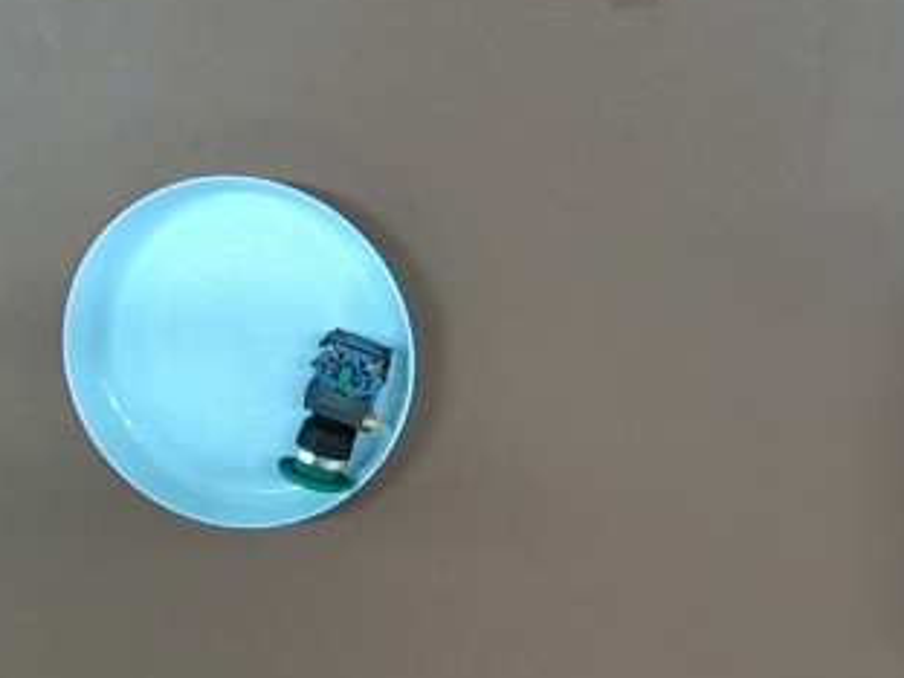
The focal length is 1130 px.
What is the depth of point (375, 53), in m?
0.561
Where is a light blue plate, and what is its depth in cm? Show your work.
Position in the image: (212, 285)
Edges: (239, 178), (239, 525)
Span in pixels = 525 - 178 = 347 px
Actual span ≈ 18.3 cm
Distance = focal length × actual span / span in pixels = 1130 × 18.3 / 347 = 59.6 cm
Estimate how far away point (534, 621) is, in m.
0.610
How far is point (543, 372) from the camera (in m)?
0.584
